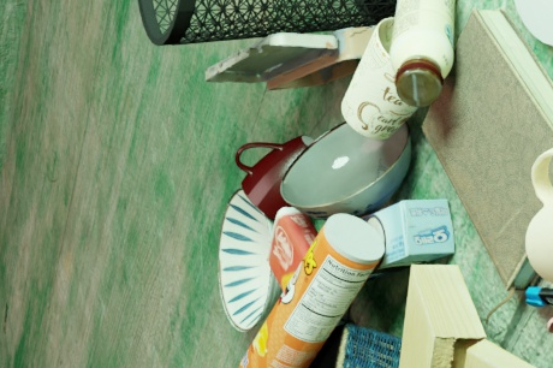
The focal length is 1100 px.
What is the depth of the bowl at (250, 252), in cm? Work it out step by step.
Edges: (239, 190), (246, 331)
Physical size ≈ 17.4 cm
Size in pixels = √((246 − 239)² + (331 − 190)²) = 141 px
Distance = focal length × physical size / size in pixels = 1100 × 17.4 / 141 = 135.7 cm
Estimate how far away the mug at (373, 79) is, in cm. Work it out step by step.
Edges: (393, 19), (347, 124)
Physical size ≈ 11.2 cm
Size in pixels = √((393 − 347)² + (124 − 19)²) = 115 px
Distance = focal length × physical size / size in pixels = 1100 × 11.2 / 115 = 107.1 cm
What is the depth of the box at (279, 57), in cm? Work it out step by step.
Edges: (210, 66), (362, 55)
Physical size ≈ 16.3 cm
Size in pixels = √((362 − 210)² + (66 − 55)²) = 152 px
Distance = focal length × physical size / size in pixels = 1100 × 16.3 / 152 = 118.0 cm
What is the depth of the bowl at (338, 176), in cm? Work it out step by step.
Edges: (285, 172), (408, 172)
Physical size ≈ 12.5 cm
Size in pixels = 408 − 285 = 123 px
Distance = focal length × physical size / size in pixels = 1100 × 12.5 / 123 = 111.8 cm
